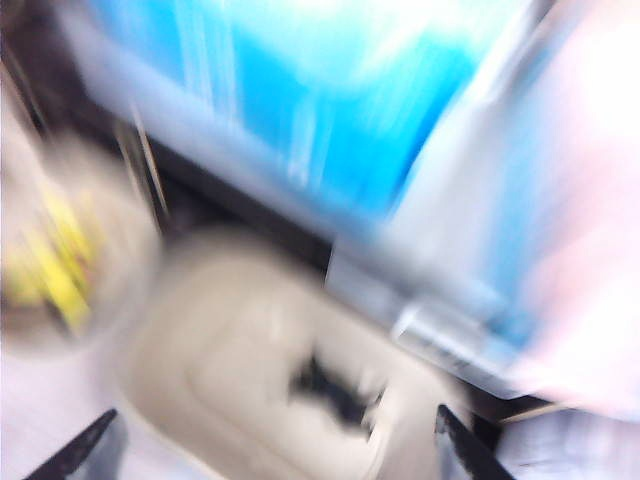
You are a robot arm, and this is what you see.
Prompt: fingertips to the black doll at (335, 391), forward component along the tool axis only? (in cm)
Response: Something like 13.1 cm.

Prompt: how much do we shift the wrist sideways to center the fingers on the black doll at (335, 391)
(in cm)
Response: Around 1.2 cm to the right.

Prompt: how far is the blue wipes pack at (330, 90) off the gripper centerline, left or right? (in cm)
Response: Just about 0.8 cm to the right.

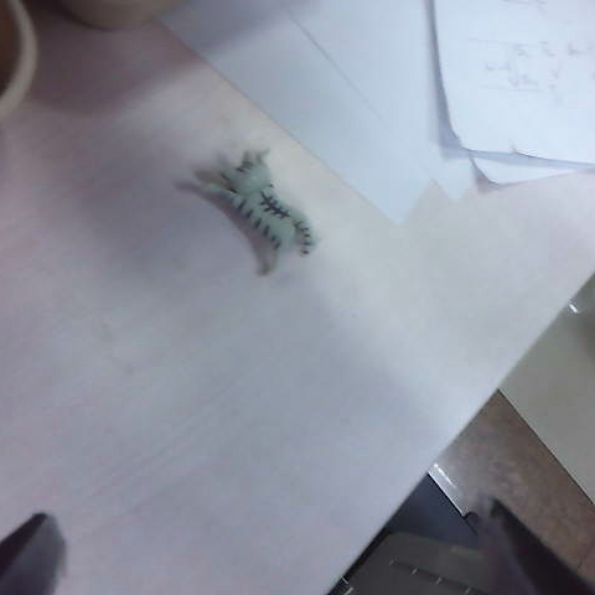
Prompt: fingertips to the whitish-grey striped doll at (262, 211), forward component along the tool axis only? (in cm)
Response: Something like 18.8 cm.

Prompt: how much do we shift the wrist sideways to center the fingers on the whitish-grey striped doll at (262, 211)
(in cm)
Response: Around 2.0 cm to the left.

